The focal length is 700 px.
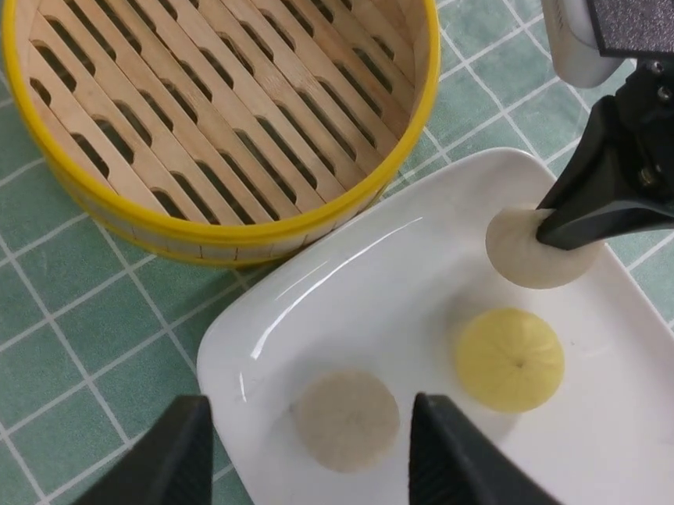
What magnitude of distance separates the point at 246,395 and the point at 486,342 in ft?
0.417

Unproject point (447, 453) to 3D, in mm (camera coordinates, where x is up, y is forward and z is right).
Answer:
(-27, 95, 15)

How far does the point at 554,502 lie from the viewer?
0.281 feet

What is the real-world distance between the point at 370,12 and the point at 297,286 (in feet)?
0.547

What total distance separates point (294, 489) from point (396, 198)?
16.6 cm

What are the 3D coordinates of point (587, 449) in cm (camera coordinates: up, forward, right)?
(-10.9, 39.8, 13.7)

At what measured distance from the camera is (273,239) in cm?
34.4

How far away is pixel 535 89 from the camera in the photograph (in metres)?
0.451

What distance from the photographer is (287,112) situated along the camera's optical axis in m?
0.396

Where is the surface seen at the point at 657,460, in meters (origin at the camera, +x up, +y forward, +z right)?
(-0.115, 0.403, 0.176)

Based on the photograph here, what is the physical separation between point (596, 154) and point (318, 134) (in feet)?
0.482

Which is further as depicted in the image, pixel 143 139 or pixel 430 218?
pixel 430 218

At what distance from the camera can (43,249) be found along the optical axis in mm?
379

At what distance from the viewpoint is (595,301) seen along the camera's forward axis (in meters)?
0.418

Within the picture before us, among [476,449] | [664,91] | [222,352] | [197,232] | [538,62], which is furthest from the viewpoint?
[538,62]

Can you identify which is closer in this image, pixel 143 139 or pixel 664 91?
pixel 664 91

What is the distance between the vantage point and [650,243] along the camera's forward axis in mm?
438

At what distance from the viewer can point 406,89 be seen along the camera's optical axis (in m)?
0.404

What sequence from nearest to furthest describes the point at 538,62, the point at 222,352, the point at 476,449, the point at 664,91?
the point at 476,449, the point at 664,91, the point at 222,352, the point at 538,62

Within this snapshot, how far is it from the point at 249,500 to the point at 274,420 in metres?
0.043

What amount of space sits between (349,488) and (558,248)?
16.4 centimetres

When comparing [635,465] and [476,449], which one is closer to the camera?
[476,449]

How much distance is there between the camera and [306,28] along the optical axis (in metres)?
0.412
